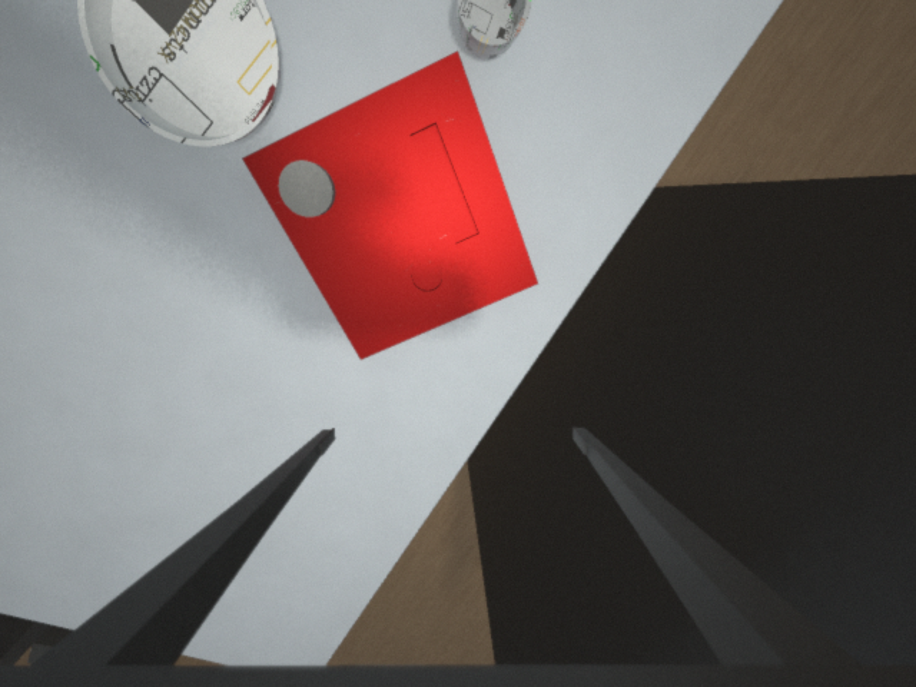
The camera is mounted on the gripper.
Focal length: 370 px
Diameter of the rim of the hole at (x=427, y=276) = 3 centimeters
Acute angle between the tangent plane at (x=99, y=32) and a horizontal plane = 74 degrees
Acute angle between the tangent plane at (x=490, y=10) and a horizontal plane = 0 degrees
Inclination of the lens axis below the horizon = 68 degrees
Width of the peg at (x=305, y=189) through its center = 4 centimeters
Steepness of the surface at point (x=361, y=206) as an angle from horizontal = 0 degrees
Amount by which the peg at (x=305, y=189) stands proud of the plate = 1 centimeter
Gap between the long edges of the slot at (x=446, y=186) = 2 centimeters
